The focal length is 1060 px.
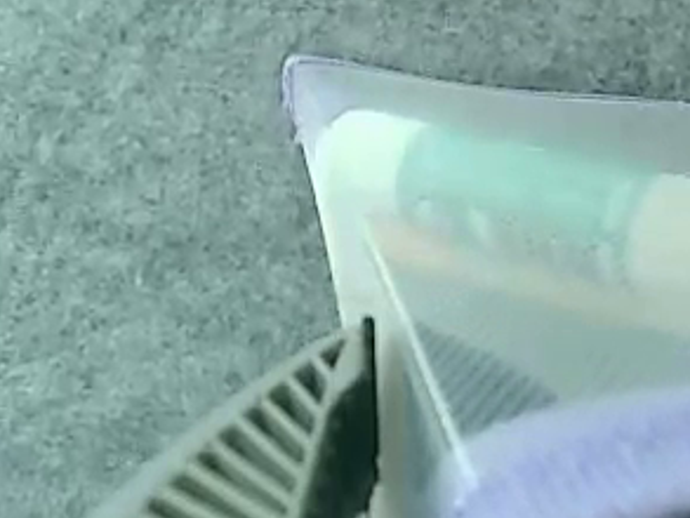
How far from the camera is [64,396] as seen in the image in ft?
0.862

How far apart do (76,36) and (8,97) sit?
0.023 meters

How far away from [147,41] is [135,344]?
78mm

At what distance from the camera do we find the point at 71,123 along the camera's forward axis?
274 millimetres

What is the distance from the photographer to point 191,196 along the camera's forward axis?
0.274 m

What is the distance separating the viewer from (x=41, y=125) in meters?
0.273

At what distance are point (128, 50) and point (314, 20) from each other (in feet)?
0.160

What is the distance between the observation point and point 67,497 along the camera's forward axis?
259mm

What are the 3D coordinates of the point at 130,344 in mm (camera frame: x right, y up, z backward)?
(-51, -20, -267)

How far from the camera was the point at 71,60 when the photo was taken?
0.276 m

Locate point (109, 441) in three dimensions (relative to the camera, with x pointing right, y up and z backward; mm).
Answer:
(-55, -42, -262)

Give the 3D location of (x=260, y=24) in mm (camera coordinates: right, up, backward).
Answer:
(-23, 62, -284)

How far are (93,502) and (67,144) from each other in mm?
86

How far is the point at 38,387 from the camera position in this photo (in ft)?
0.861

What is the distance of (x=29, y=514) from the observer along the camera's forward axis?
25.7 cm

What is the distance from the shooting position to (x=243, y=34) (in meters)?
0.283

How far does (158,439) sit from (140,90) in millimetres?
87

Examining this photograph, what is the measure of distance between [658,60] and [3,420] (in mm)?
196
